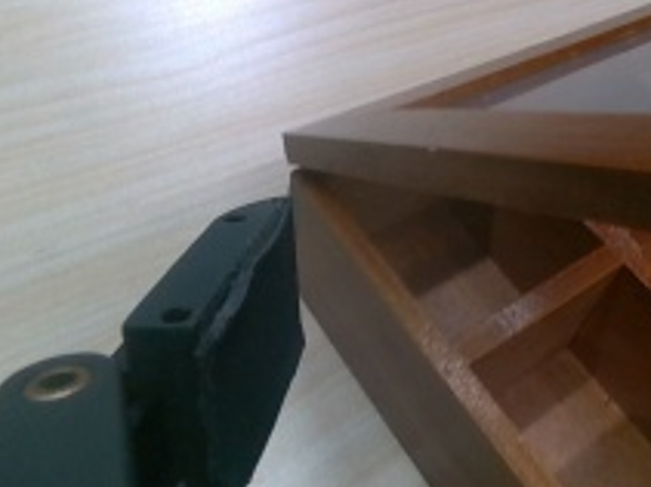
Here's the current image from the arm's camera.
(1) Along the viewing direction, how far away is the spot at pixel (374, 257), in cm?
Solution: roughly 16.5 cm
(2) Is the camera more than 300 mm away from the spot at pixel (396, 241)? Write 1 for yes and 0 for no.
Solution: 0
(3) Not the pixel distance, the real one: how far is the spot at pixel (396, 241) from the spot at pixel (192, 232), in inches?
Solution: roughly 2.7 in
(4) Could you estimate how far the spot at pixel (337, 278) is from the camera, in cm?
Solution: roughly 18.1 cm
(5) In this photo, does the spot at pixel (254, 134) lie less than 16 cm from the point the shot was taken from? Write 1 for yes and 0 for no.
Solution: 0
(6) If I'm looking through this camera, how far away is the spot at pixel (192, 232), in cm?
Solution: roughly 23.0 cm
